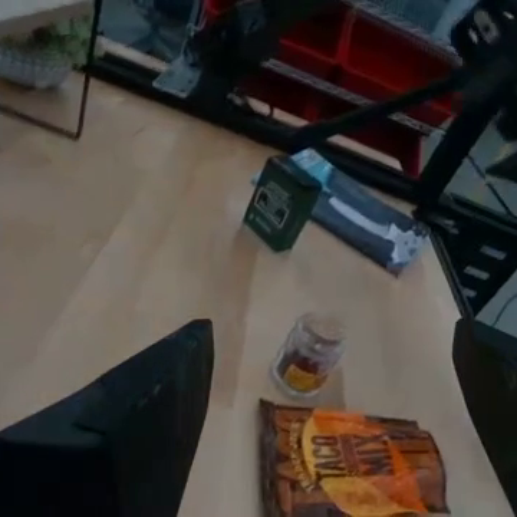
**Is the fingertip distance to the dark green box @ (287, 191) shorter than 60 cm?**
yes

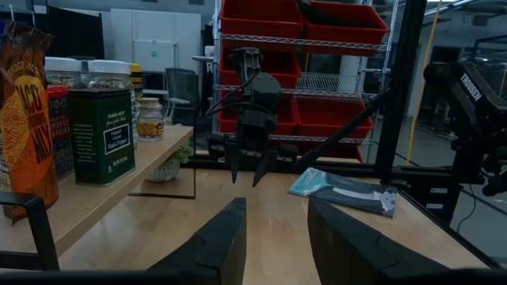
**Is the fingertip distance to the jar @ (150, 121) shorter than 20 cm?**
no

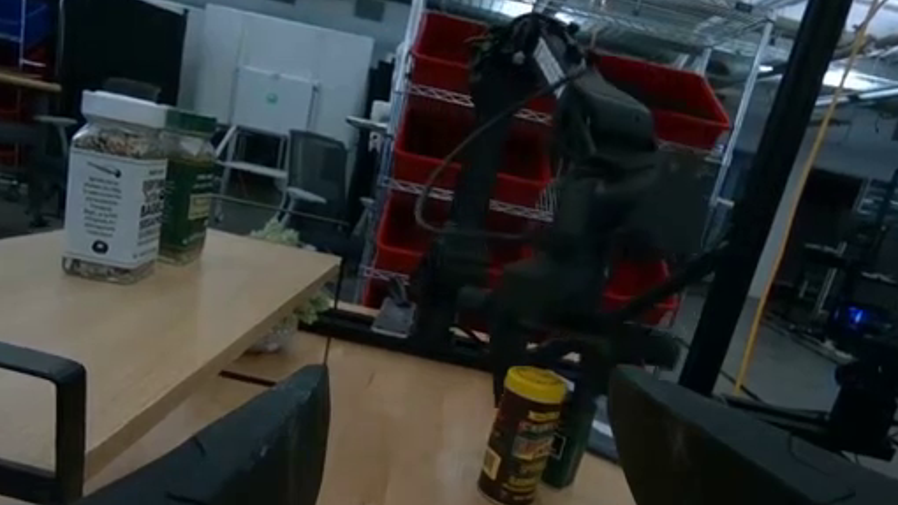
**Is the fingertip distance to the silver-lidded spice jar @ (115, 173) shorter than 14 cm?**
no

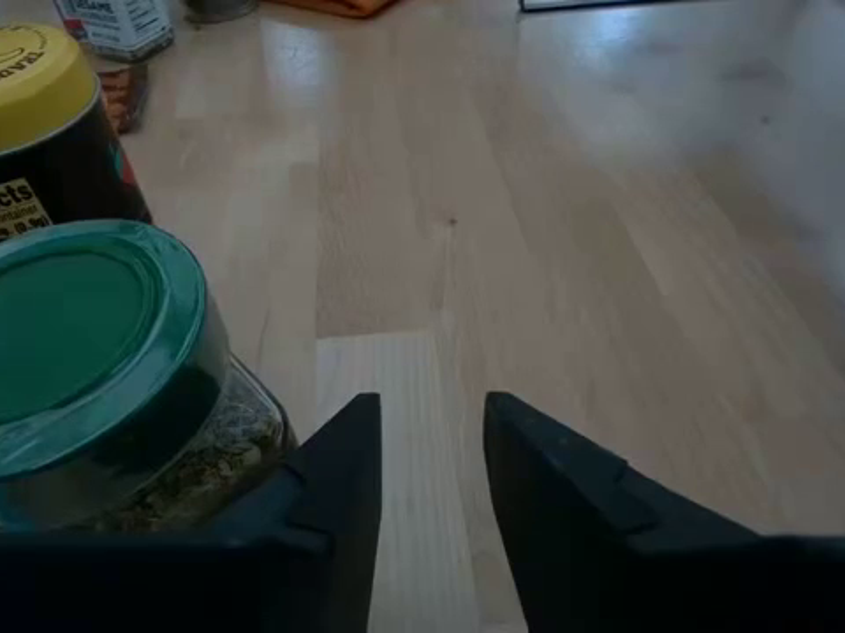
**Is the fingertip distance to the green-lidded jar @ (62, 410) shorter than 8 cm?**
yes

